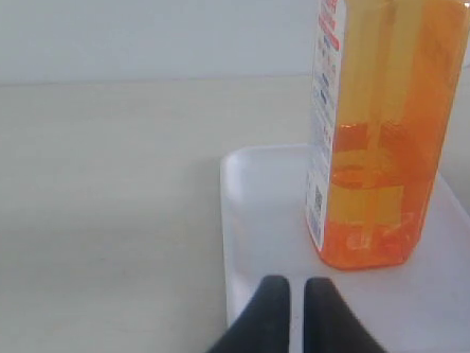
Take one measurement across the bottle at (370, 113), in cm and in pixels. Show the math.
Actual size ≈ 8.8 cm
Edge pixels: (312, 109), (448, 119)
Size in the image = √((448 - 312)² + (119 - 109)²) = 136 px
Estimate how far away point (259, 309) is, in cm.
9.8
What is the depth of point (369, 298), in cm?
36.0
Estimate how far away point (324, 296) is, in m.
0.106
